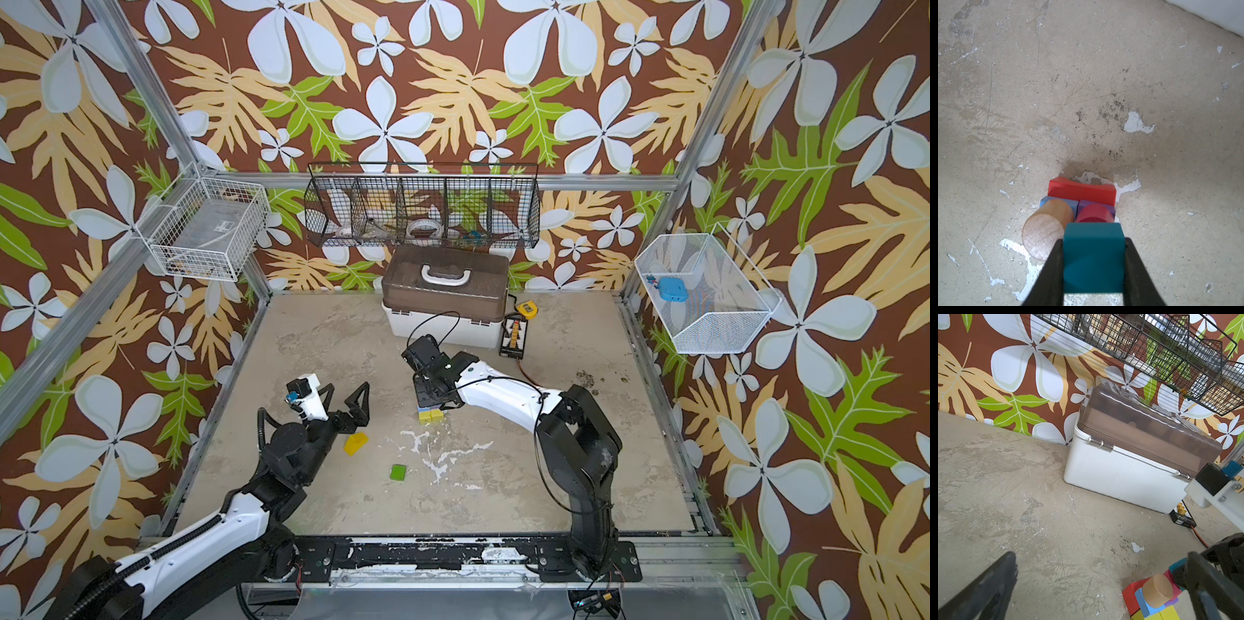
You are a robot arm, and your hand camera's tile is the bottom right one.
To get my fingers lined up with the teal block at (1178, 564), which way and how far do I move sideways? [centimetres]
Close to 10.8 centimetres to the right.
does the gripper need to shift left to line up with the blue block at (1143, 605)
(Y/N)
N
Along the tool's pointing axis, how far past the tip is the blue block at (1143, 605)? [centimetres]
Something like 6.6 centimetres.
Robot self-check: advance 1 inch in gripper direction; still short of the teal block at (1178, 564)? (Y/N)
Y
